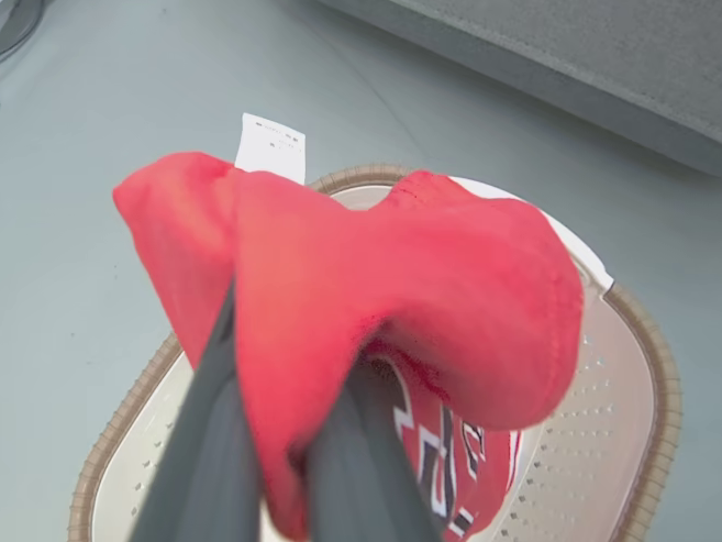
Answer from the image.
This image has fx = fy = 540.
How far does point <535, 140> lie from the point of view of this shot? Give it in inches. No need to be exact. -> The depth is 20 inches.
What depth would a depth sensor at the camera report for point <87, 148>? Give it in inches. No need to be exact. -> Maybe 21 inches.
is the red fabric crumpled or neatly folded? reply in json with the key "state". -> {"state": "crumpled"}
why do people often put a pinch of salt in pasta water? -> it seasons the pasta as it cooks so it doesn't taste bland.
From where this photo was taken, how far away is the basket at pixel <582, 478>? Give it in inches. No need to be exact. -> Maybe 12 inches.
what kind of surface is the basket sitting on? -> it's on a smooth, plain grey floor.
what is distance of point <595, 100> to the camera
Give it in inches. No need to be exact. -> About 15 inches.
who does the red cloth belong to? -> can't tell from the photo
